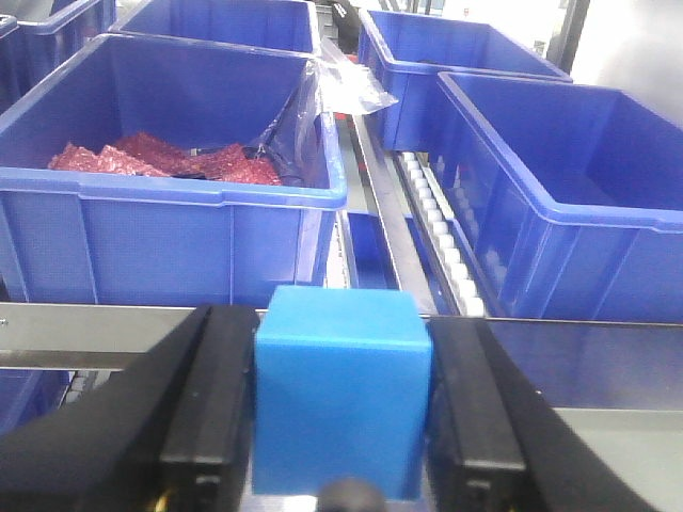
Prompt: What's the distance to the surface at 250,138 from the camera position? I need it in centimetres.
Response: 90.6 centimetres

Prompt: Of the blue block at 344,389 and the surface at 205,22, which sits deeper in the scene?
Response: the surface at 205,22

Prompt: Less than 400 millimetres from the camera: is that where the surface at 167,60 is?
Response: no

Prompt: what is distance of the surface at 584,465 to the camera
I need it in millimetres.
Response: 72 millimetres

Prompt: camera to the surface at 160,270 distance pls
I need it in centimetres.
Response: 52.7 centimetres

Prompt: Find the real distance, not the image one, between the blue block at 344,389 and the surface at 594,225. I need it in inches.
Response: 19.8 inches

